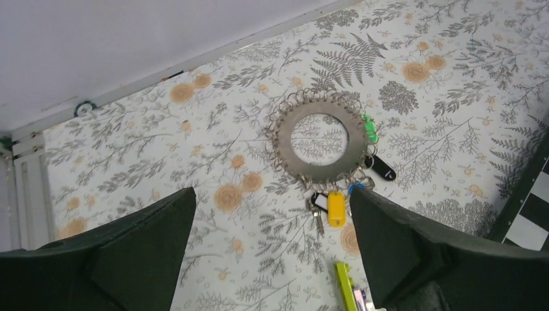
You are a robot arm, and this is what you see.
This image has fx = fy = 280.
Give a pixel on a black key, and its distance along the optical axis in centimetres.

(383, 170), 39.0 centimetres

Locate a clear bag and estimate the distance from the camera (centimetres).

I don't see a clear bag.

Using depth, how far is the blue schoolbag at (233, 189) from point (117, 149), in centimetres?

I can't spot any blue schoolbag.

